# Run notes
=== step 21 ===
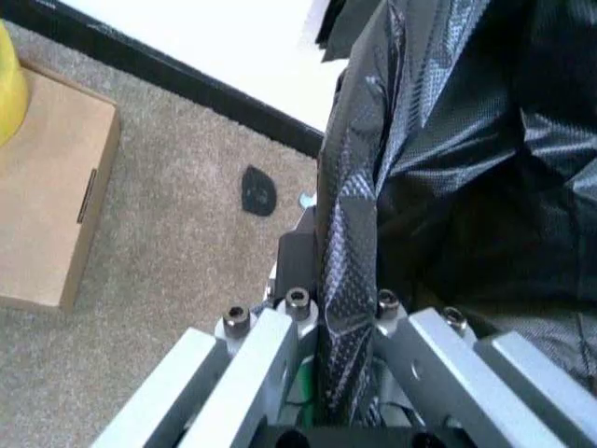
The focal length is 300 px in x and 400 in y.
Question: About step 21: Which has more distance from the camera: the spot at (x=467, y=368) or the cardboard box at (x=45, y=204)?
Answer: cardboard box at (x=45, y=204)

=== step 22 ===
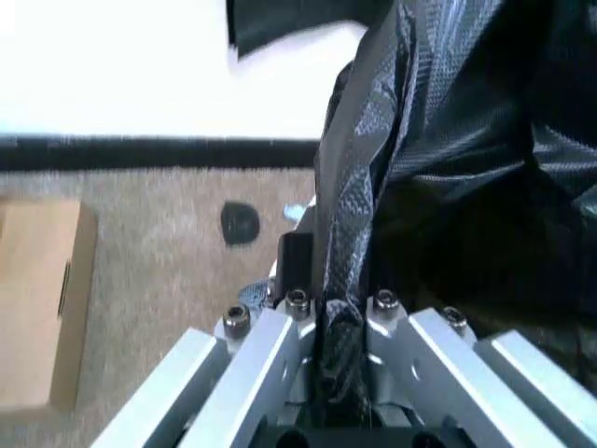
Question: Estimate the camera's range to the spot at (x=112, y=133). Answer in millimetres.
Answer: 432

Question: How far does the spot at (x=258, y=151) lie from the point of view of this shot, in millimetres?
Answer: 514

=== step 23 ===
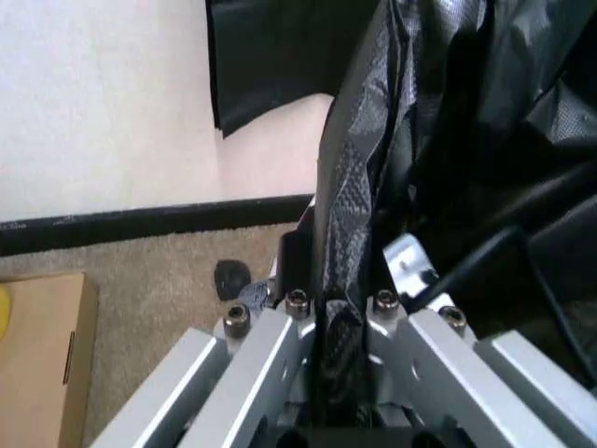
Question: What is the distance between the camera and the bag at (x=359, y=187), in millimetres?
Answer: 93

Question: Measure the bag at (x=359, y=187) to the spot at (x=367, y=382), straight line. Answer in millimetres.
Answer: 46

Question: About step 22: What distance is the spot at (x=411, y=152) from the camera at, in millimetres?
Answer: 120

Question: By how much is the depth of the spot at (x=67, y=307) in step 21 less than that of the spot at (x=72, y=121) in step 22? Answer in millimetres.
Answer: 88

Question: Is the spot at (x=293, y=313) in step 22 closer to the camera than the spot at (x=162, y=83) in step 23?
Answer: Yes.

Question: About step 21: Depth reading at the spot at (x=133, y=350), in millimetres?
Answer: 359

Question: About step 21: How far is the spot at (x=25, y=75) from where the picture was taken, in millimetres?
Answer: 321

